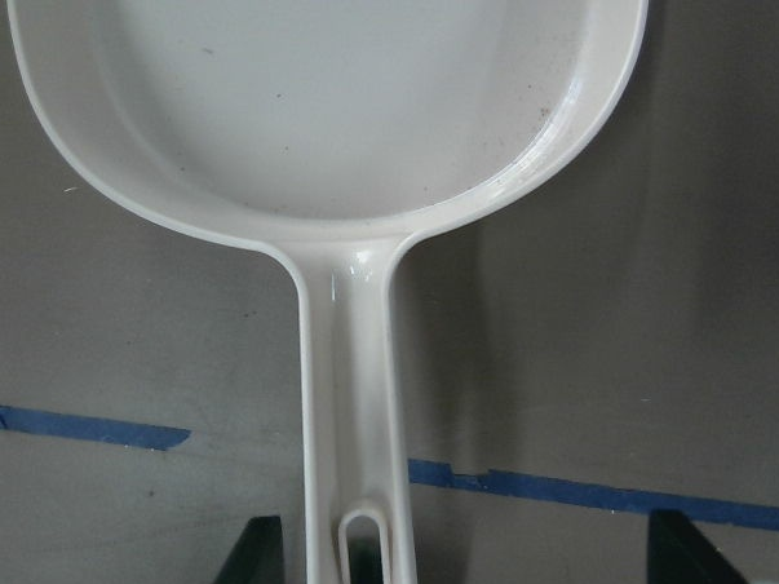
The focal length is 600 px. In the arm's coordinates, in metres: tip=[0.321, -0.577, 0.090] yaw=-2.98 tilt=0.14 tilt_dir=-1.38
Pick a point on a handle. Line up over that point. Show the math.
Handle: pixel (357, 504)
Spot straight below the gripper: (446, 454)
Error right in the image ≈ -0.029 m
Error up in the image ≈ 0.001 m
Image right, in the arm's axes = (cos(yaw), sin(yaw)) = (cos(-2.98), sin(-2.98)) = (-0.987, -0.161)
Image up, in the arm's axes = (-sin(yaw), cos(yaw)) = (0.161, -0.987)
Move = error right * image right + error up * image up = -0.029 * (-0.987, -0.161) + 0.001 * (0.161, -0.987) = (0.029, 0.004) m
New position = tip + move = (0.321, -0.577) + (0.029, 0.004) = (0.350, -0.573) m
Length of the move = sqrt(0.029^2 + 0.004^2) = 0.029 m
Lined up already (within 0.02 m)? 0.029 >= 0.02, so no
